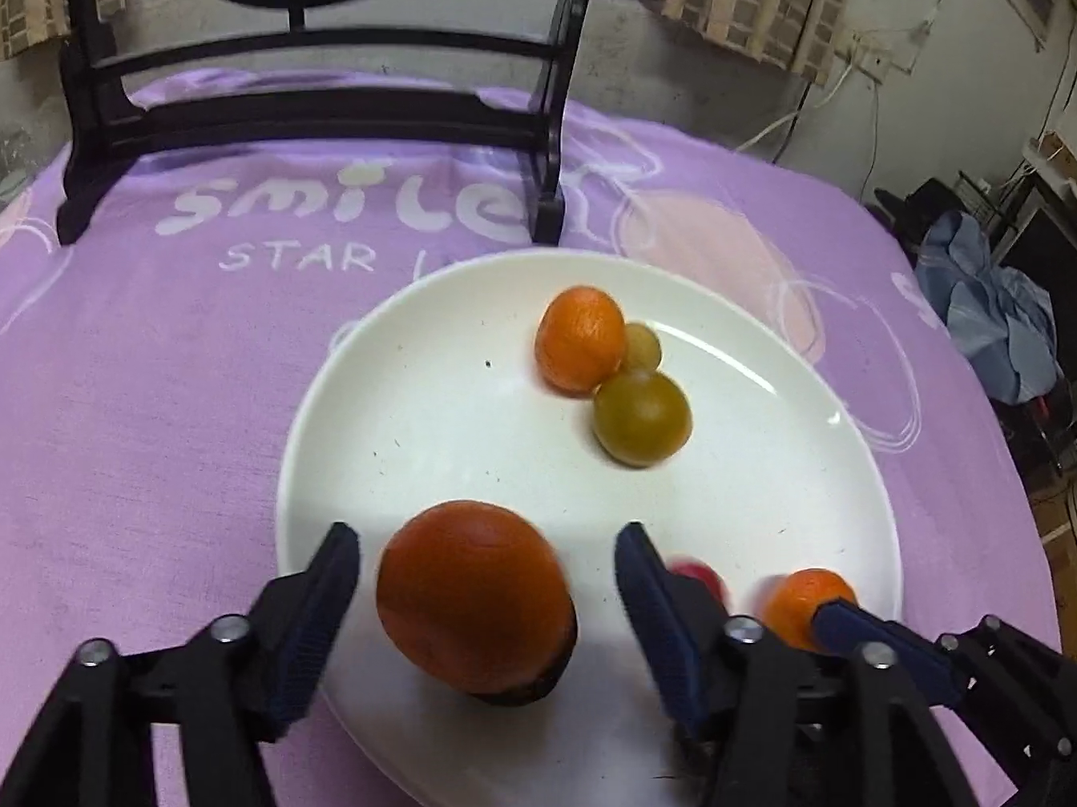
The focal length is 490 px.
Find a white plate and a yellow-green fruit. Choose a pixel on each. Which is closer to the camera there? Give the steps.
White plate: at (429, 396), depth ≈ 20.0 cm
Yellow-green fruit: at (642, 418), depth ≈ 17.8 cm
Comparison: 17.8 < 20.0
Answer: yellow-green fruit
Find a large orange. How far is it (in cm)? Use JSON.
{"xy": [473, 608], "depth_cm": 8.8}
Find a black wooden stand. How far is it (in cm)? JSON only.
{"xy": [301, 124], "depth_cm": 27.7}
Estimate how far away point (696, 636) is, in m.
0.072
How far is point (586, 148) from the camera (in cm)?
36.1
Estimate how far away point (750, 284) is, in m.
0.281
